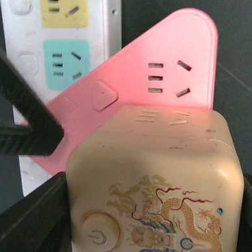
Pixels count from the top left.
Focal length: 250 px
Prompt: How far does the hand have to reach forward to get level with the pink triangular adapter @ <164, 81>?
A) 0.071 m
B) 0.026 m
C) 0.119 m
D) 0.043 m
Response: D

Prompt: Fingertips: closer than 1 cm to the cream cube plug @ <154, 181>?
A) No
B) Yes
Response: A

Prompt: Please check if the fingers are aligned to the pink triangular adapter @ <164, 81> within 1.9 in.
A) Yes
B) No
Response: A

